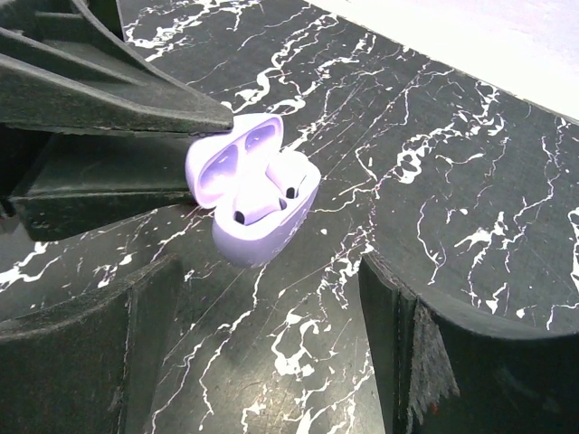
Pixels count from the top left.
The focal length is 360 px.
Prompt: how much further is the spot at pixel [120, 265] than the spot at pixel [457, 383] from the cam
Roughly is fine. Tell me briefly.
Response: It's 18 centimetres deeper.

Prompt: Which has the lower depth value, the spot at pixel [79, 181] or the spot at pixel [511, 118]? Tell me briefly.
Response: The spot at pixel [79, 181], by the look of it.

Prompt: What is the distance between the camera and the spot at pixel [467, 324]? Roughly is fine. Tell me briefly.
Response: About 7 centimetres.

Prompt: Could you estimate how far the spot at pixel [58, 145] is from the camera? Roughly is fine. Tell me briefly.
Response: The spot at pixel [58, 145] sits about 14 centimetres away.

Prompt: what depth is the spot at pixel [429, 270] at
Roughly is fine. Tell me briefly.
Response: The camera is 27 centimetres from the spot at pixel [429, 270].

